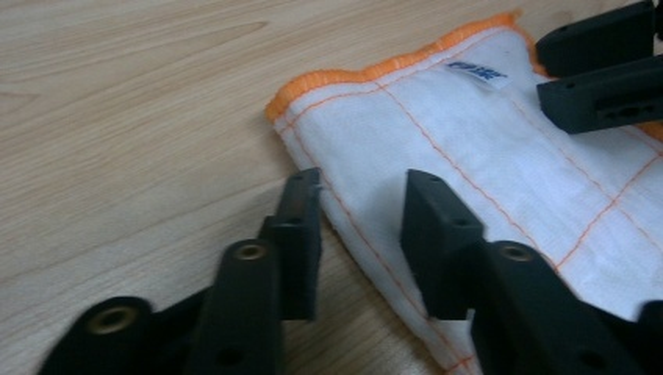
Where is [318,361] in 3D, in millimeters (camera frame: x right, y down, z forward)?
(-4, 48, 94)

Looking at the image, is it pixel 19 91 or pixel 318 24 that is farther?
pixel 318 24

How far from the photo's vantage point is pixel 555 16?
0.19 meters

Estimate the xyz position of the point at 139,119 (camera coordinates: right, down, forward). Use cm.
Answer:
(-6.9, -2.5, 12.1)

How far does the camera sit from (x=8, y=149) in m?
0.11

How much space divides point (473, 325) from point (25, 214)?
12.6cm

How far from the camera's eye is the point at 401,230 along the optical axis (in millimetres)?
92

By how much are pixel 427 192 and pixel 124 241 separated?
8.9 cm

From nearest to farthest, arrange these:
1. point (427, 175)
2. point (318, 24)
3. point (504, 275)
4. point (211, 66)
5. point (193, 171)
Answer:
point (504, 275) < point (427, 175) < point (193, 171) < point (211, 66) < point (318, 24)

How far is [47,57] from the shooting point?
128 mm

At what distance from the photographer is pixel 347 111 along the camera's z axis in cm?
10.7

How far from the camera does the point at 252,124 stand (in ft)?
0.42

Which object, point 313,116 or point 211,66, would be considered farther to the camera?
point 211,66

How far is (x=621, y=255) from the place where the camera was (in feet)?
0.33

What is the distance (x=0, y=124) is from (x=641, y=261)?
0.685ft

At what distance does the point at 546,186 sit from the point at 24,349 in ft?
0.51

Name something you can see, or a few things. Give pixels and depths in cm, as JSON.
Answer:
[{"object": "cloth", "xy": [483, 147], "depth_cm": 11.5}]

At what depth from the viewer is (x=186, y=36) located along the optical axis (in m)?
0.14
